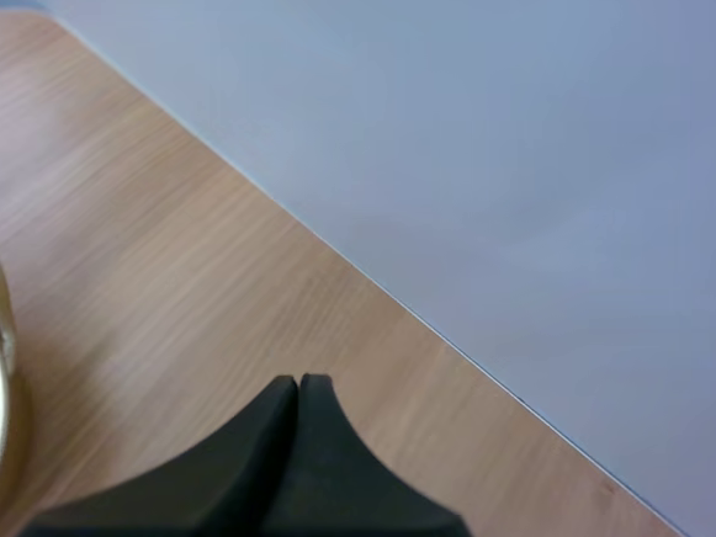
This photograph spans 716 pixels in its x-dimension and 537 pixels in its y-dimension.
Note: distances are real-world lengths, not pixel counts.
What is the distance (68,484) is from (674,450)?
0.994 feet

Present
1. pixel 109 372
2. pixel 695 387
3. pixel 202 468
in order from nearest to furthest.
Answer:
1. pixel 202 468
2. pixel 695 387
3. pixel 109 372

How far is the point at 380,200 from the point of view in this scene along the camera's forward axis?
228mm

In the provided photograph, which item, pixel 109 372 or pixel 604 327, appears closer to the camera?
pixel 604 327

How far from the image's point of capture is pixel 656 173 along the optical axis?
0.122 metres

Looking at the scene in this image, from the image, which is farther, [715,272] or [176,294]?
[176,294]

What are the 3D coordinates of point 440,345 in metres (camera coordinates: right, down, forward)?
(0.053, 0.049, 0.307)

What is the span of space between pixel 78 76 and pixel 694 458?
0.439 meters

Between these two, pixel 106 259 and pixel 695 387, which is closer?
pixel 695 387

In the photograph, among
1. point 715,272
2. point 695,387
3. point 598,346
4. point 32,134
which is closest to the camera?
point 715,272

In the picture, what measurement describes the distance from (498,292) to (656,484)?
5.92 inches

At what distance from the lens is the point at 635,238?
14.2 centimetres

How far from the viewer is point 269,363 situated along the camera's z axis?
0.289 meters

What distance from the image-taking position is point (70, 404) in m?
0.266

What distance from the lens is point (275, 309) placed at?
0.301 metres

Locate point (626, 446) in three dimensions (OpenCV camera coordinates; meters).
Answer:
(0.140, 0.093, 0.249)

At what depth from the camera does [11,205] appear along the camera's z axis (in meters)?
0.302

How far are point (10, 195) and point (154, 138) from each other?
97 millimetres

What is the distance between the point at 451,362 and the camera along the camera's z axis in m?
0.304

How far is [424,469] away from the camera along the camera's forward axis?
11.00 inches

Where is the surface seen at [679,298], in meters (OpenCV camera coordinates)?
(0.100, 0.009, 0.148)

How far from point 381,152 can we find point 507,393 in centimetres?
18.5

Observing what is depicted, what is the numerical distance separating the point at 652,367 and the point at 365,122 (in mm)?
147
